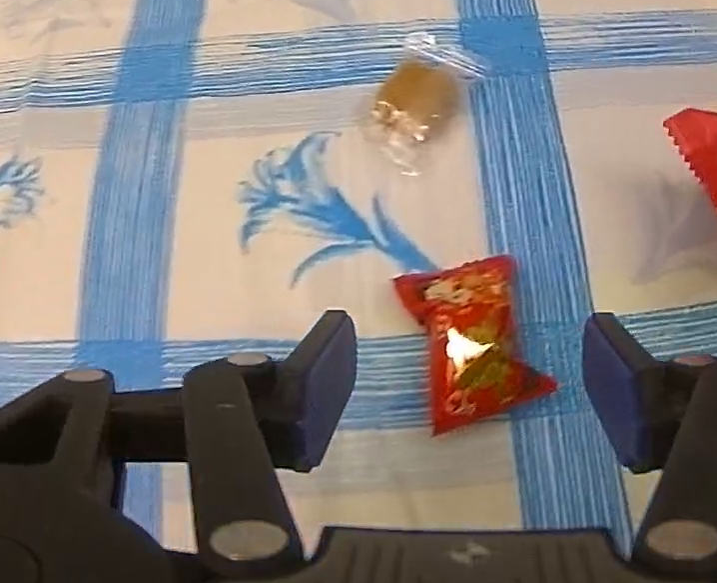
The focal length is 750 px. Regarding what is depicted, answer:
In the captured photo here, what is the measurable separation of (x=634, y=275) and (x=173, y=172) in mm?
144

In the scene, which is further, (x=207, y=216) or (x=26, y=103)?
(x=26, y=103)

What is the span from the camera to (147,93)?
0.242 m

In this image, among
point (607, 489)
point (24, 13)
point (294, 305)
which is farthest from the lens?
point (24, 13)

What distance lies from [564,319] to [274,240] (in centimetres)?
8.6

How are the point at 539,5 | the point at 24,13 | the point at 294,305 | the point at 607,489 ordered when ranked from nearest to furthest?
the point at 607,489 < the point at 294,305 < the point at 539,5 < the point at 24,13

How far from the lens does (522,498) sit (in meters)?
0.182

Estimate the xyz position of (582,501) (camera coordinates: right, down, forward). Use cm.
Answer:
(5.5, 5.5, 18.0)

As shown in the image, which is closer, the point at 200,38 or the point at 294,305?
the point at 294,305

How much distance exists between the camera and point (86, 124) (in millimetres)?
240

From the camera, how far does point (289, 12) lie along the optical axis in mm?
251

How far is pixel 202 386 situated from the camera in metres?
0.098

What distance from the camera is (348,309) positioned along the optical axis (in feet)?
0.680

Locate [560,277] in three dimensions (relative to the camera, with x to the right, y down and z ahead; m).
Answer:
(0.056, -0.003, 0.204)

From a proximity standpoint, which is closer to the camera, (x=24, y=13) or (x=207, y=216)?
(x=207, y=216)

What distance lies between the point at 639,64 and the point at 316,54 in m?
0.111

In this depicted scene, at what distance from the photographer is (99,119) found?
24.0 centimetres

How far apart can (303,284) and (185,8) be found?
0.120 meters

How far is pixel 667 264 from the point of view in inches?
7.95

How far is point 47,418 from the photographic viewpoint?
90 millimetres

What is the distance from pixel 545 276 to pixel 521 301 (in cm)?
1.0

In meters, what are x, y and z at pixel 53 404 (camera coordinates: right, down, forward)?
(-0.040, 0.016, 0.092)

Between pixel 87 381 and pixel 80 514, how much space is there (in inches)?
1.21
